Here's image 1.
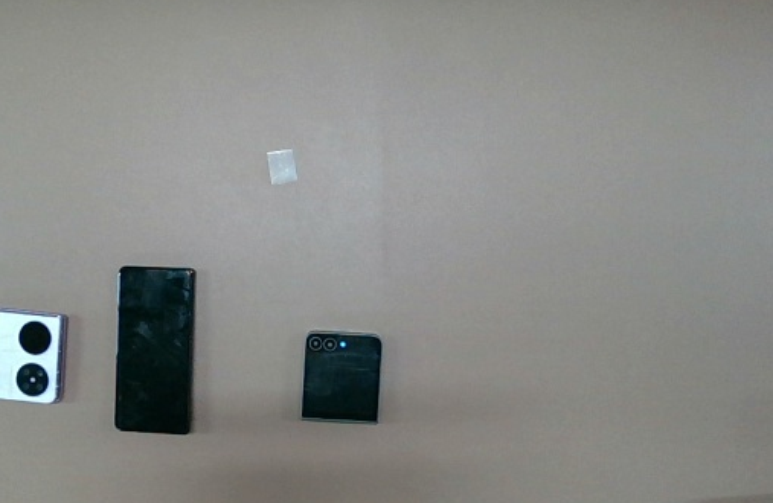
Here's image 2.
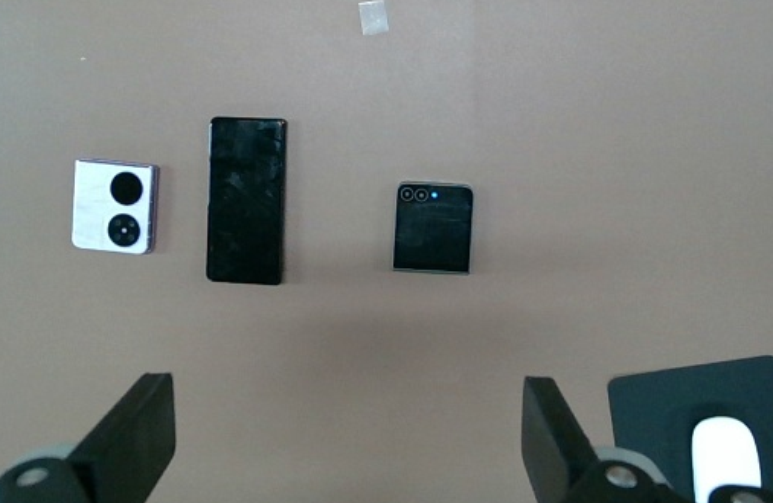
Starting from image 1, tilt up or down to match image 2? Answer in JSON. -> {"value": "down"}
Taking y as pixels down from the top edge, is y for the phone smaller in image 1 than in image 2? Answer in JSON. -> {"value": "no"}
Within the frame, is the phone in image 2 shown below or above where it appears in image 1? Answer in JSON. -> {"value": "above"}
